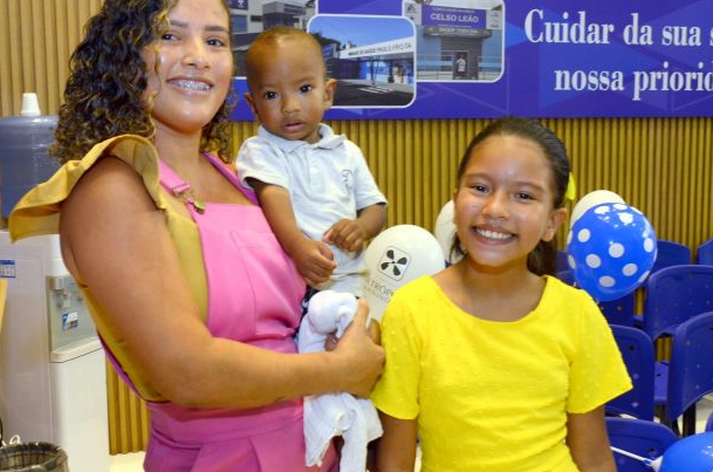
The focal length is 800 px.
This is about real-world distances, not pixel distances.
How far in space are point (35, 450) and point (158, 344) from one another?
2.83 meters

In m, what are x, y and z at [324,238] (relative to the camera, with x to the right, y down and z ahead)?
(-0.08, 0.01, 1.94)

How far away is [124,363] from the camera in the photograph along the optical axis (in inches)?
53.8

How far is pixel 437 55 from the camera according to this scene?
499cm

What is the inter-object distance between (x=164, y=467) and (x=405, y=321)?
0.57 metres

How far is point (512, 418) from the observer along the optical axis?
166 centimetres

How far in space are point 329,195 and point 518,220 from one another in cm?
58

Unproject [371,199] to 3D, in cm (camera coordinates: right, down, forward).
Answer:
(4, -10, 216)

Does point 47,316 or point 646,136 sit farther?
point 646,136

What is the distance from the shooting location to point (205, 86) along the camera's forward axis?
1430 millimetres

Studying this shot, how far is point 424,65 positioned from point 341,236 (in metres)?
3.26

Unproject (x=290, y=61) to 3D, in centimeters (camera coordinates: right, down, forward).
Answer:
(-17, -45, 205)

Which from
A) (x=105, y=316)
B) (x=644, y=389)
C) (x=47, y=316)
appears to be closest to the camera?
(x=105, y=316)

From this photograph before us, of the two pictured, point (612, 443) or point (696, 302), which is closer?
point (612, 443)

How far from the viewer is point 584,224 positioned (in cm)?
350

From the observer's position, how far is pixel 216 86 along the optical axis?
1.45 metres

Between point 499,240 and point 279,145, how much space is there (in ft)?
2.24

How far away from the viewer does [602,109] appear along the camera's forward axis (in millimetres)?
5433

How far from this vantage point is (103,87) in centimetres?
138

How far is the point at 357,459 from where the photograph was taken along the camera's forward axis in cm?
149

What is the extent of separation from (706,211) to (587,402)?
188 inches

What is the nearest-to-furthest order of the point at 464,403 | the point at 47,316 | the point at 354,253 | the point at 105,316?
the point at 105,316 → the point at 464,403 → the point at 354,253 → the point at 47,316

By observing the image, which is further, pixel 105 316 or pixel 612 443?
pixel 612 443
